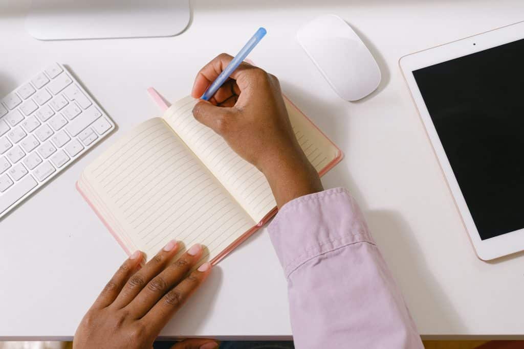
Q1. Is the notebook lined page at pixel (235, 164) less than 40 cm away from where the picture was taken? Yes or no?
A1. no

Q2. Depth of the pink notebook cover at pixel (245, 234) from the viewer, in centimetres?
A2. 69.1 cm

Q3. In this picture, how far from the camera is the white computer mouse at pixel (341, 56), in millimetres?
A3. 760 mm

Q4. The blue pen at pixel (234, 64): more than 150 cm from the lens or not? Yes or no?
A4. no

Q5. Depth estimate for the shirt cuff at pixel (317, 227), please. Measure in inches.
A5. 25.3 in

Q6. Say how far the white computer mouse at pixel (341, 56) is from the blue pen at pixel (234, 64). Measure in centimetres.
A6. 14.5 cm

